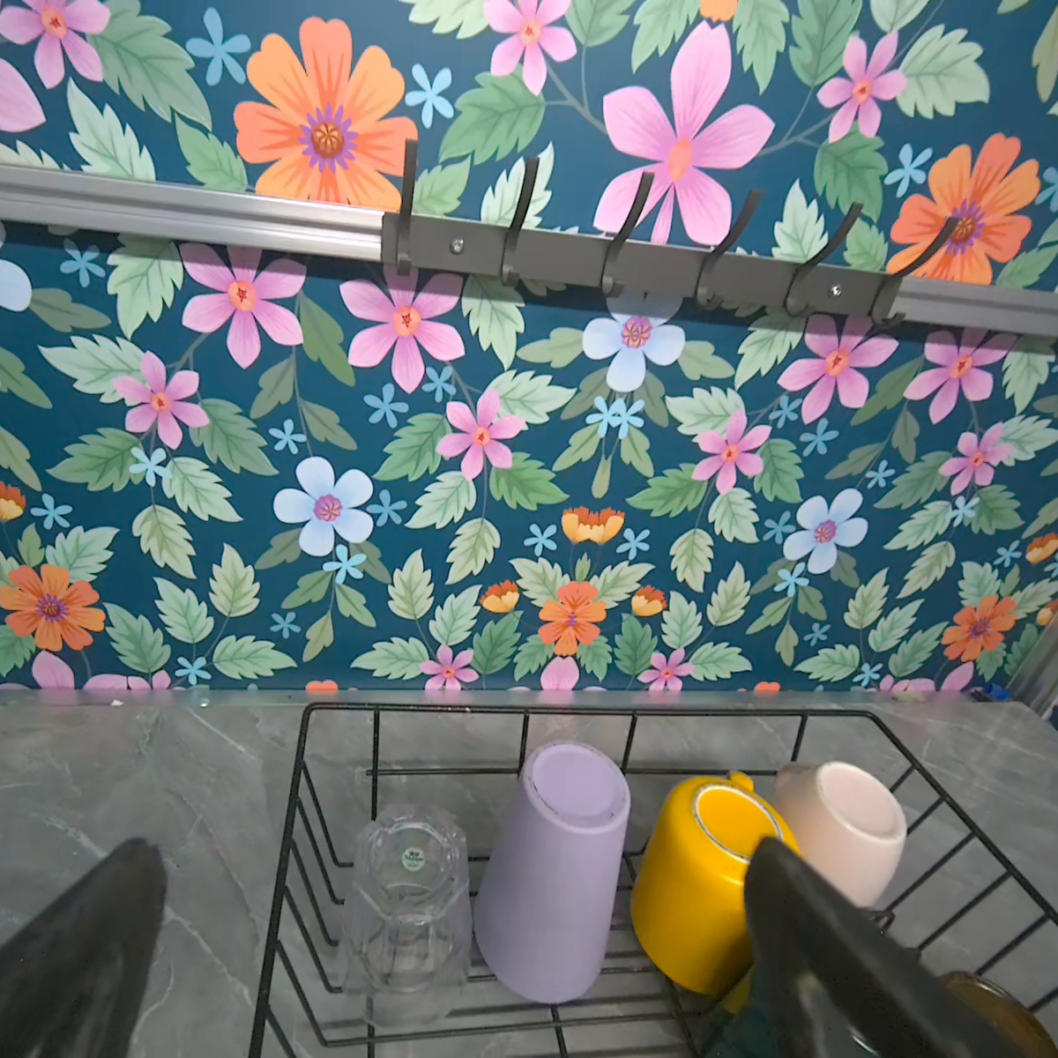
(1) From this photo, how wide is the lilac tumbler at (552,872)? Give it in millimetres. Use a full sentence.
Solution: The width across the lilac tumbler at (552,872) works out to 74 mm.
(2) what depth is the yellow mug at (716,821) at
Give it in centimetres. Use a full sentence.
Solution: The estimated depth of the yellow mug at (716,821) from the camera is 35.6 cm.
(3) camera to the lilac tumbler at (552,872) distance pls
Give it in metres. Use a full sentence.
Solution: The z-distance from the camera to the lilac tumbler at (552,872) is 0.321 m.
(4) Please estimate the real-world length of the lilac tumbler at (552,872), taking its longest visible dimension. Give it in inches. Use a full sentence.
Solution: Judging from the image, the lilac tumbler at (552,872) is about 5.8 in long.
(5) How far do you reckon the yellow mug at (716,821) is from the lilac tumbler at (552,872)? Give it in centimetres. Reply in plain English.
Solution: Straight-line distance, the yellow mug at (716,821) to the lilac tumbler at (552,872): 11.1 cm.
